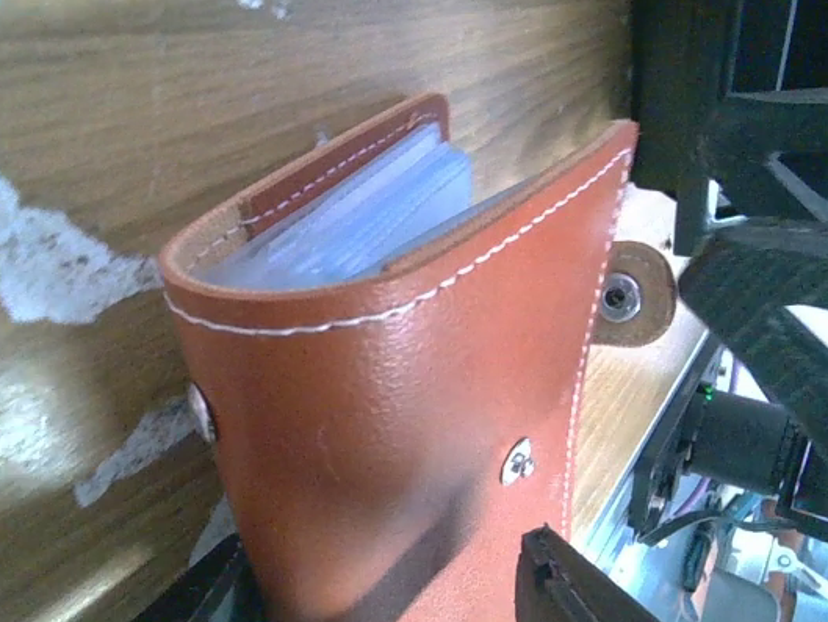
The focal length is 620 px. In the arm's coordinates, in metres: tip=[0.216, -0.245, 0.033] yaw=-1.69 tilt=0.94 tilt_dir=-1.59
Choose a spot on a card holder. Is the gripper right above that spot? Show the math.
Card holder: pixel (392, 411)
Where the gripper would land: (392, 568)
Gap right in the picture ≈ -0.011 m
Gap up in the picture ≈ 0.035 m
Picture right, in the arm's axes = (cos(yaw), sin(yaw)) = (cos(-1.69), sin(-1.69)) = (-0.119, -0.993)
Picture up, in the arm's axes = (-sin(yaw), cos(yaw)) = (0.993, -0.119)
Move = gap right * picture right + gap up * picture up = -0.011 * (-0.119, -0.993) + 0.035 * (0.993, -0.119) = (0.036, 0.007) m
Target = tip + move = (0.216, -0.245) + (0.036, 0.007) = (0.252, -0.238) m
Distance to move = sqrt(0.036^2 + 0.007^2) = 0.037 m
Lined up (within 0.02 m)? 0.037 >= 0.02, so no
